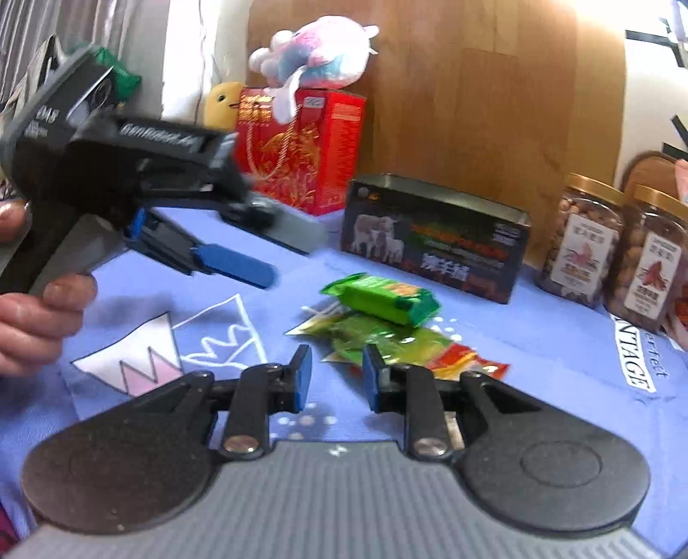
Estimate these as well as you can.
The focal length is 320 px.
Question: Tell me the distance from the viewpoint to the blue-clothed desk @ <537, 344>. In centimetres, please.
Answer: 23.1 centimetres

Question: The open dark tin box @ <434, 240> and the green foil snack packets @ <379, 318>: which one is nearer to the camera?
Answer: the green foil snack packets

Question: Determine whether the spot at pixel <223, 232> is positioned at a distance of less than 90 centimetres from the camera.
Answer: yes

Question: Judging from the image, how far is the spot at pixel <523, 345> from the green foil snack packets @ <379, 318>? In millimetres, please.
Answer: 127 millimetres

